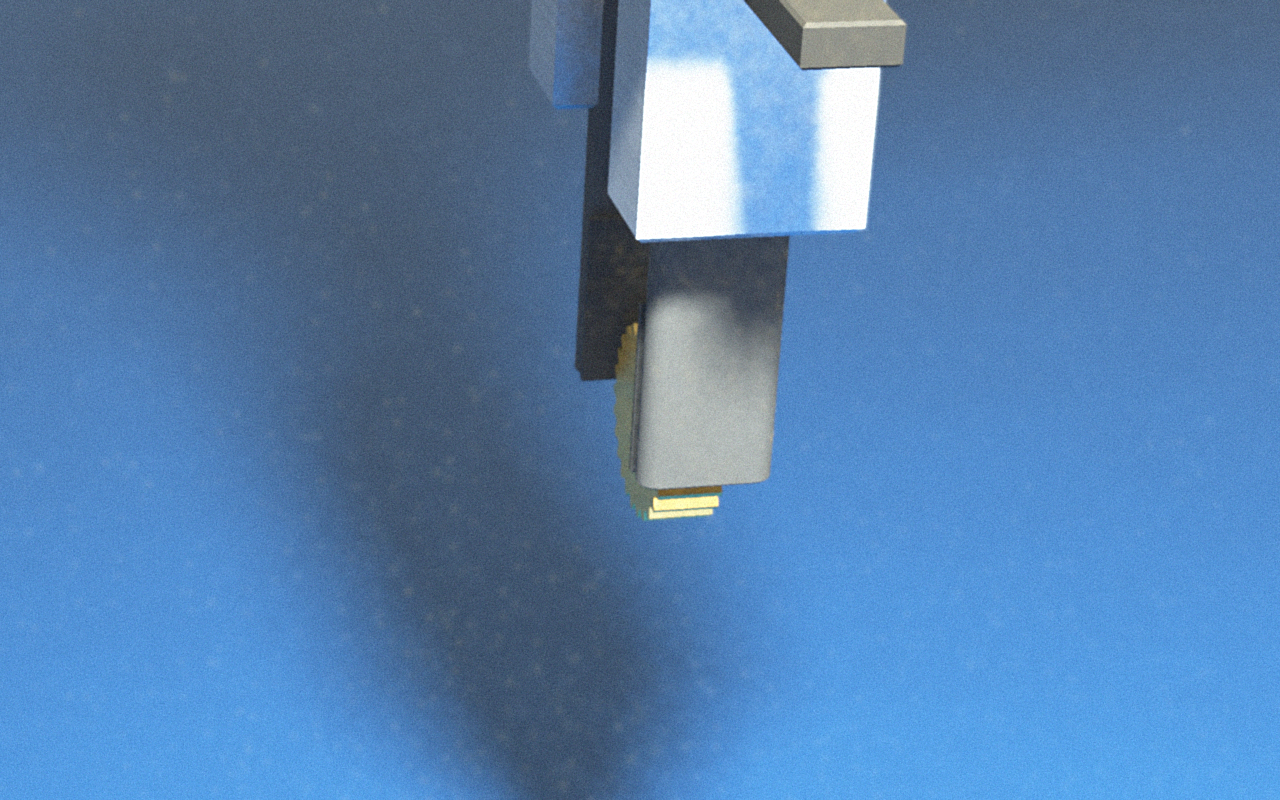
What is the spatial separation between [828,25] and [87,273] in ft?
2.111

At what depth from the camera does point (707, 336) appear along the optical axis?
45.7 cm

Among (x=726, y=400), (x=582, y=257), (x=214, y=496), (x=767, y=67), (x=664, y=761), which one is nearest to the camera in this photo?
(x=767, y=67)

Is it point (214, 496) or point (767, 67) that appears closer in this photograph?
point (767, 67)

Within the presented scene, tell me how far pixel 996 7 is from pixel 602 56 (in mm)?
913

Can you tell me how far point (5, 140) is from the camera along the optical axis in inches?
46.47

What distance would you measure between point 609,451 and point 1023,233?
239mm

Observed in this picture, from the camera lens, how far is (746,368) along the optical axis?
1.512ft

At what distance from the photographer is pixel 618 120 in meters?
0.441

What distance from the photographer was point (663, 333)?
0.455m

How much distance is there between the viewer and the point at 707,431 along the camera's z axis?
464 millimetres

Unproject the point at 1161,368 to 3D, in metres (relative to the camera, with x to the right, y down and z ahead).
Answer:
(0.140, -0.008, 0.887)

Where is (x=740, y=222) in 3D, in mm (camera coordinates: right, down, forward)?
(13, -24, 438)

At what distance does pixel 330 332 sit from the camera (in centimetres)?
93.9

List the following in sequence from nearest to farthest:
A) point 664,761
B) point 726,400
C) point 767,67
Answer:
point 767,67 < point 726,400 < point 664,761

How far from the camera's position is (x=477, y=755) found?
65.4cm

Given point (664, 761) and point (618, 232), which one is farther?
point (664, 761)

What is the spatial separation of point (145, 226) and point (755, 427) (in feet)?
2.039

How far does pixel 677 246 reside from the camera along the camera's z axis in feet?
1.476

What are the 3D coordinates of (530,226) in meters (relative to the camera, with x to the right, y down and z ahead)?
(-0.035, -0.055, 1.047)

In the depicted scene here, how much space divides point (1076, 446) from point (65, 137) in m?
0.488

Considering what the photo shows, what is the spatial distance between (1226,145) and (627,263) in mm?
672

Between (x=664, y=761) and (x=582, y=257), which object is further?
(x=664, y=761)
